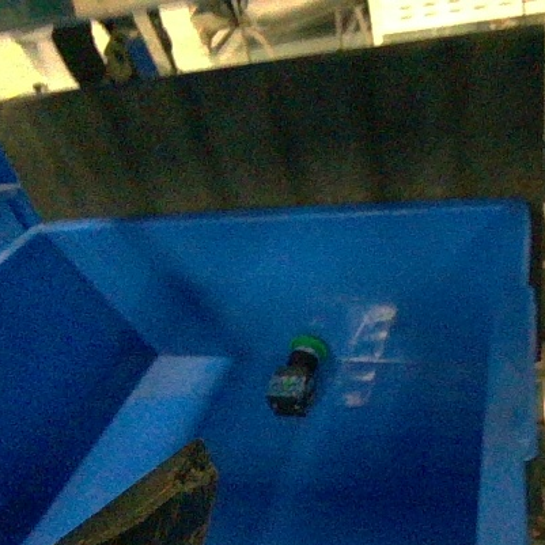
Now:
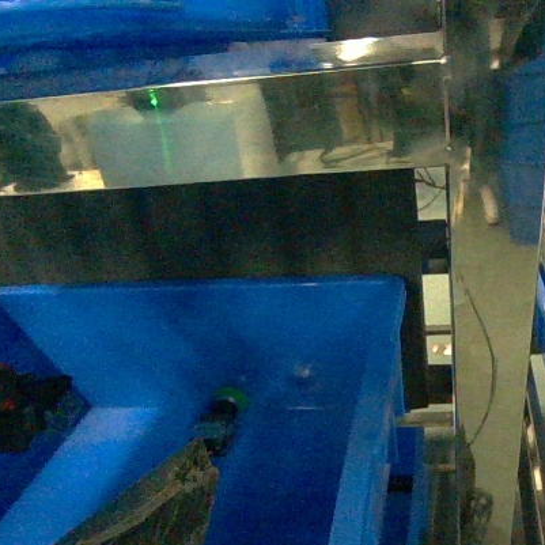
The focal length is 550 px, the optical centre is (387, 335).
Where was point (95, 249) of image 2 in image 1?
[150, 174]
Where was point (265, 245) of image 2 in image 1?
[350, 163]
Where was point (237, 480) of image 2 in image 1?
[320, 444]
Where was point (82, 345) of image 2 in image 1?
[142, 287]
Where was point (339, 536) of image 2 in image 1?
out of view
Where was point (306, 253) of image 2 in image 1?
[401, 173]
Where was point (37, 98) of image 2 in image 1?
out of view
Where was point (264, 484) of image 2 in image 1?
[352, 450]
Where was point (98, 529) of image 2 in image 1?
on the gripper
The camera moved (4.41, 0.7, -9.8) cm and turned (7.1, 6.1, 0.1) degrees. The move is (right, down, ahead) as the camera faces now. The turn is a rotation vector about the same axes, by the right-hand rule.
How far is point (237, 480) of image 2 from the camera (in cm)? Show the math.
In image 1: (320, 444)
Lens distortion: small
With the camera's turn undone = (320, 444) rotated by (-7.1, -6.1, -0.1) degrees = (256, 520)
Shift in y = 520 - 480 = 40 px
Pixels from centre = 520 - 335 = 185 px
Depth = (focal length * move down - pixels from centre * move ahead) / shift = (550 * 0.7 - 185 * (-9.8)) / 40 = (385 - (-1813)) / 40 = 2198 / 40 = 55.0 cm
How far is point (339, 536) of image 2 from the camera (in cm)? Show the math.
In image 1: out of view, so can't triangulate
Depth by eye: about 30.0 cm
